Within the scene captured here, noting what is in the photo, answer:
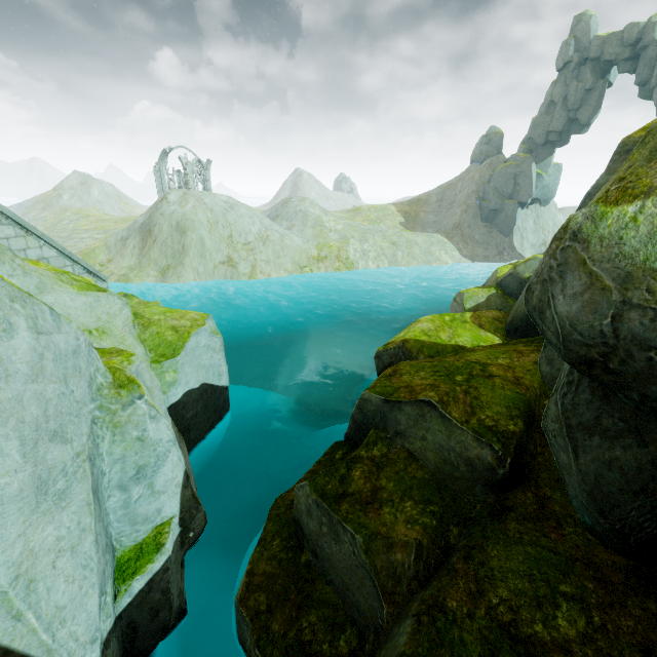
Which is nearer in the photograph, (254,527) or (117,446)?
(117,446)

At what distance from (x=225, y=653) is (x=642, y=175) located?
1163cm

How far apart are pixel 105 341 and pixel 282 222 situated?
1520 inches

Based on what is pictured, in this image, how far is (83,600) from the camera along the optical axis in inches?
178

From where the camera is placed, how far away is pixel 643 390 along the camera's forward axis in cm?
256

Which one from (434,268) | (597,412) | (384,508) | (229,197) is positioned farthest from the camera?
(434,268)

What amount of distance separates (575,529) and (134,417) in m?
7.50

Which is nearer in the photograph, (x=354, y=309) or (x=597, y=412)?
(x=597, y=412)

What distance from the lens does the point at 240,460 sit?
48.4 ft

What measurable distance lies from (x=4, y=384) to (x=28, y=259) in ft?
29.2

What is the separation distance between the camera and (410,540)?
18.3 feet

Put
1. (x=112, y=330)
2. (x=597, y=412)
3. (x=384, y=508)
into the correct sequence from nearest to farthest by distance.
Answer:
(x=597, y=412) → (x=384, y=508) → (x=112, y=330)

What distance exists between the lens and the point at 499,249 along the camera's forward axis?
4912cm

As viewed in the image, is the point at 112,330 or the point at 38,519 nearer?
the point at 38,519

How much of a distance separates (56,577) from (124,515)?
1.65 meters

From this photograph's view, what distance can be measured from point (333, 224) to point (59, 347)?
142ft

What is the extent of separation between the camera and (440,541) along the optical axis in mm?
5695

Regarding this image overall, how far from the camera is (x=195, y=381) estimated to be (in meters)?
11.5

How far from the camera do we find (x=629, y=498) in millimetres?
3717

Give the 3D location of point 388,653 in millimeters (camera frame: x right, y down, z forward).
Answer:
(866, 4686, 4738)

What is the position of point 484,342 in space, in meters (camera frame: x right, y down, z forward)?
(5.77, 0.51, 12.20)

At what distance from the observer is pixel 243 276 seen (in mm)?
35219

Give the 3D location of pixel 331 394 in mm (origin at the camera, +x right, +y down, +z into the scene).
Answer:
(214, 5524, 27406)
